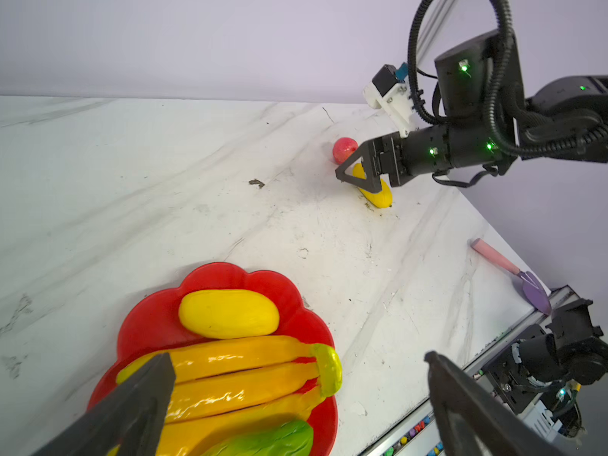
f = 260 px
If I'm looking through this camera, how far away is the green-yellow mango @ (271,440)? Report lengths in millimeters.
240
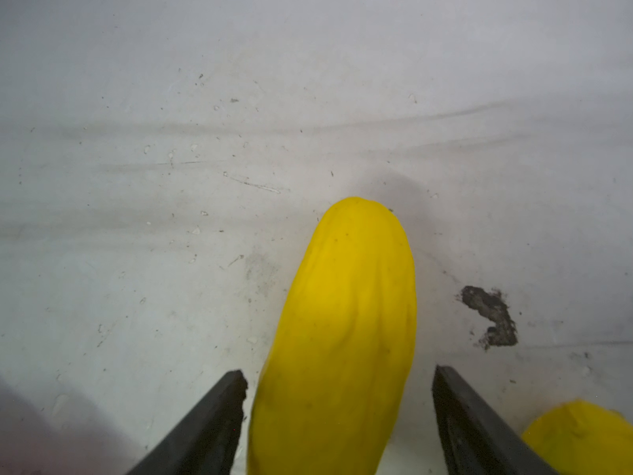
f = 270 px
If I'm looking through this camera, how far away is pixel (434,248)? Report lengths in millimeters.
138
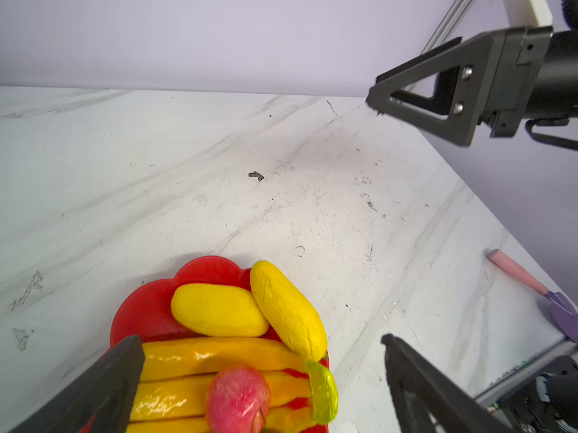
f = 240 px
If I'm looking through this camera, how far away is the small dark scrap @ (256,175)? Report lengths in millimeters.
489
